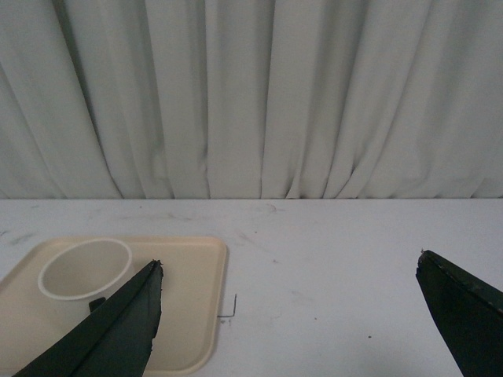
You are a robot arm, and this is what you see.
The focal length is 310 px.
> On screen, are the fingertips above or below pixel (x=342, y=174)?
Below
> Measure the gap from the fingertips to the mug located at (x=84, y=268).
37.2 centimetres
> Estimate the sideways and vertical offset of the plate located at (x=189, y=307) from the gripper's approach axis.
Left by 9.0 centimetres / down by 26.0 centimetres
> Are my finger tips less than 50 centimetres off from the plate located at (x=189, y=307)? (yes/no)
Yes
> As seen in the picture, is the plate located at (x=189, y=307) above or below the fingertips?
Below
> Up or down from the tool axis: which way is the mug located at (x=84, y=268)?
Down
